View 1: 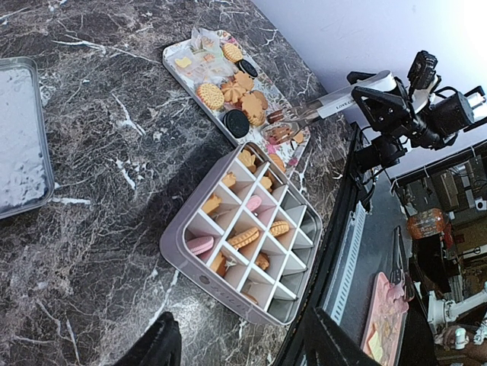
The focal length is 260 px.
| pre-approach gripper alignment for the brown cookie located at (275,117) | 64 mm to the right, then 11 mm up |
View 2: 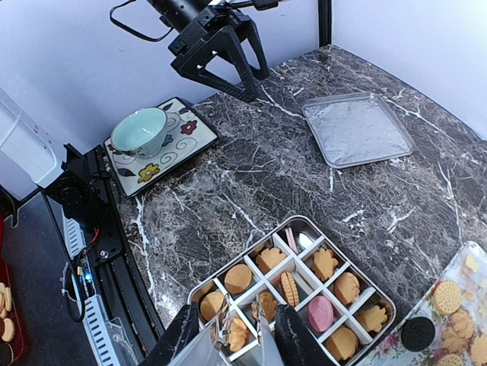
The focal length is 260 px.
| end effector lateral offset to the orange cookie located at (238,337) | 1 mm to the right |
